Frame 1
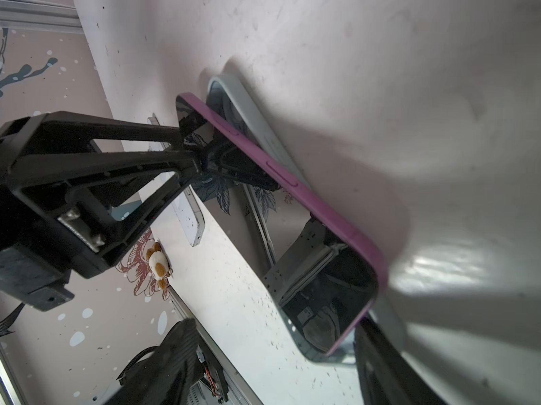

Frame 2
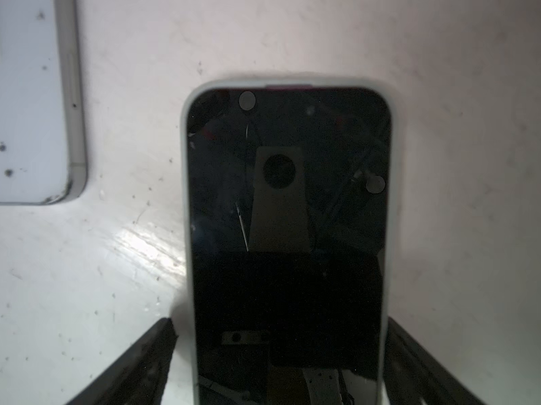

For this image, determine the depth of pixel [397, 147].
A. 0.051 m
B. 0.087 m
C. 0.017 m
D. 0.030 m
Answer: B
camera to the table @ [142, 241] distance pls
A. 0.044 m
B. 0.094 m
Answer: B
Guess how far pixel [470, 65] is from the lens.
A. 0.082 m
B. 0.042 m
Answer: A
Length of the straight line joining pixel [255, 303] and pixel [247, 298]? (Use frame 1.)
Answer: 0.013 m
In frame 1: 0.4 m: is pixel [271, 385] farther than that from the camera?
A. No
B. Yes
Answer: A
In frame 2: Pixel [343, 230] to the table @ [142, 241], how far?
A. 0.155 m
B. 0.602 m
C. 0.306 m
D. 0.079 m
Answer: D
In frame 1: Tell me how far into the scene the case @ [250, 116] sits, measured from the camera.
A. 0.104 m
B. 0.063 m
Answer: A
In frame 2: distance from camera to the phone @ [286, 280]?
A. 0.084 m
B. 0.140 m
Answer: A
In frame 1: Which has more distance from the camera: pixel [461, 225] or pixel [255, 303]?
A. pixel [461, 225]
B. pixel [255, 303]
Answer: B
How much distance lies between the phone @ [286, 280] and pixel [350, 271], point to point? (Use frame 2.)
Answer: 0.023 m
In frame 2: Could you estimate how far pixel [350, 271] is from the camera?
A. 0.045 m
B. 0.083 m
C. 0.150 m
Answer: B
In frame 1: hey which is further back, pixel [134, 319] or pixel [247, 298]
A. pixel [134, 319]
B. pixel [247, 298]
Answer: A
